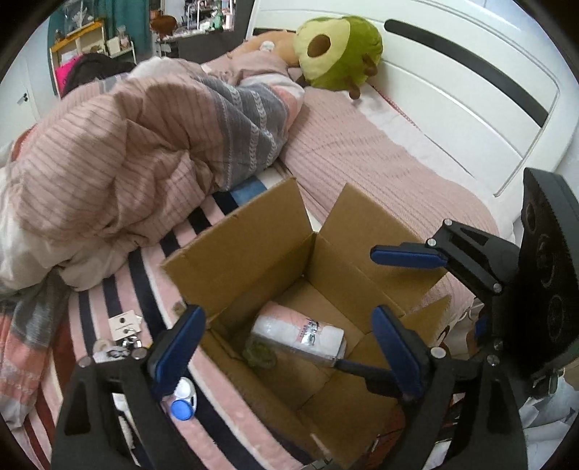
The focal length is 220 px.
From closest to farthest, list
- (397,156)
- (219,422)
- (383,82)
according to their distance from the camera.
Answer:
(219,422)
(397,156)
(383,82)

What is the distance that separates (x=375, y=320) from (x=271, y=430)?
231 mm

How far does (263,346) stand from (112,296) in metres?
0.27

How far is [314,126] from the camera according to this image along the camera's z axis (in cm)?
45.5

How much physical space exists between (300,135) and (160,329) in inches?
17.53

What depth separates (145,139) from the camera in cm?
25.5

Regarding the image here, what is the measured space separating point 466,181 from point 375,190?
0.812ft

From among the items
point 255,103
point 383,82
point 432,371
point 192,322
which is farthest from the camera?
point 383,82

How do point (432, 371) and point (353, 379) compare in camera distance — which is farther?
point (353, 379)

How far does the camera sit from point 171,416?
186 mm

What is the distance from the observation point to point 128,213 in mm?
257

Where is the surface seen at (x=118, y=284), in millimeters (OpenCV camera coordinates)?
(-290, 80, 287)

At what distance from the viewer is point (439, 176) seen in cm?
38.2

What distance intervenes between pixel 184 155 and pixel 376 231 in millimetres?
309

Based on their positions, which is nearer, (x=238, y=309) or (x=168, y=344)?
(x=168, y=344)

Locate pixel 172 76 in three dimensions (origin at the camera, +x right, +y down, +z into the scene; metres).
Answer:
(-0.171, -0.236, 0.230)

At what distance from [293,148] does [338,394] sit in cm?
42.9

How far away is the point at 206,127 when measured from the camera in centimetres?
30.4

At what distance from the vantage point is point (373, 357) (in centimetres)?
19.1

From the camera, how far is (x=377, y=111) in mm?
495

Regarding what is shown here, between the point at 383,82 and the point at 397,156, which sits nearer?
the point at 397,156

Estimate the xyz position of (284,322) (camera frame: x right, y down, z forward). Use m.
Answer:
(-0.006, 0.103, 0.249)

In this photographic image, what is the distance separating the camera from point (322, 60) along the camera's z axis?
447 millimetres
